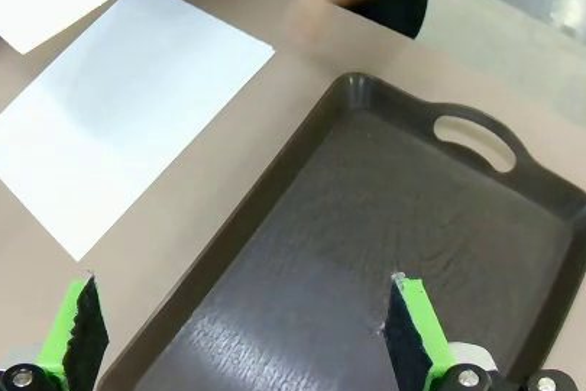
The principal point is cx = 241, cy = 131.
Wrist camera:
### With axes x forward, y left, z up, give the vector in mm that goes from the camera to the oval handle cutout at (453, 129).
(464, -199, 3)

